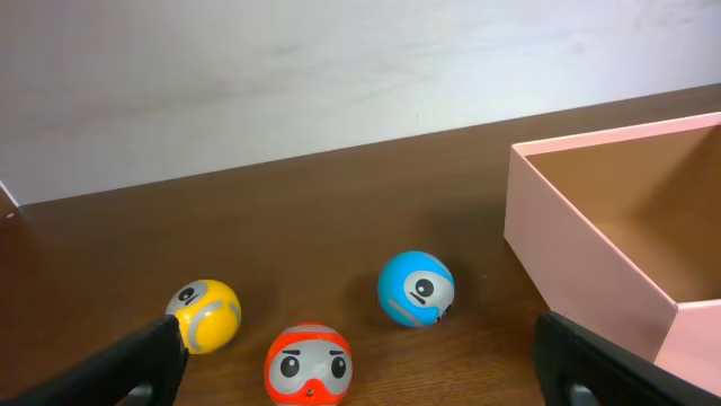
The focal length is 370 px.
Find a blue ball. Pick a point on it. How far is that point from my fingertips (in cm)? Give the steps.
Where the fingertips would meet: pixel (358, 333), depth ≈ 9.5 cm
Blue ball: pixel (417, 287), depth ≈ 26.3 cm
Ahead = object depth - fingertip depth = 26.3 - 9.5 = 16.8 cm
Right of the fingertips ≈ 4.1 cm
Down from the fingertips ≈ 2.6 cm
Total distance = √(ahead² + right² + down²) = √(16.8² + 4.1² + 2.6²) = 17.5 cm
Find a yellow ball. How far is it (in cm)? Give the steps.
Location: (204, 306)
Edge pixels: (189, 284), (225, 344)
Span in pixels = √((225 - 189)² + (344 - 284)²) = 70 px
True span ≈ 5.5 cm
Distance from the camera = focal length · true span / span in pixels = 370 · 5.5 / 70 = 29.1 cm
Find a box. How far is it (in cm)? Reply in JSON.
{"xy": [614, 203], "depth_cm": 35.3}
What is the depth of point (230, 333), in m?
0.291
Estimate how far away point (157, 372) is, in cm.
8.3
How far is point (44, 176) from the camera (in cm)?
59.4
